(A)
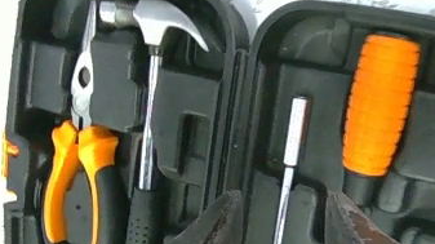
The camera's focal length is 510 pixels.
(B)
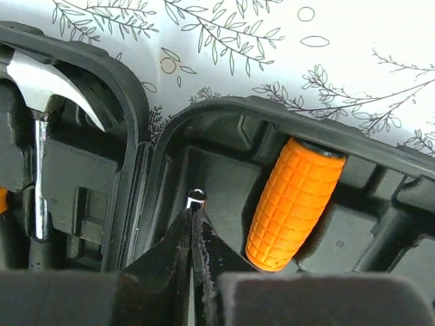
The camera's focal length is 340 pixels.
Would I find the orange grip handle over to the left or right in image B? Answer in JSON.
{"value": "right"}

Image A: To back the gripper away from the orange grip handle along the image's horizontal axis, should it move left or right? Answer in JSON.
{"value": "left"}

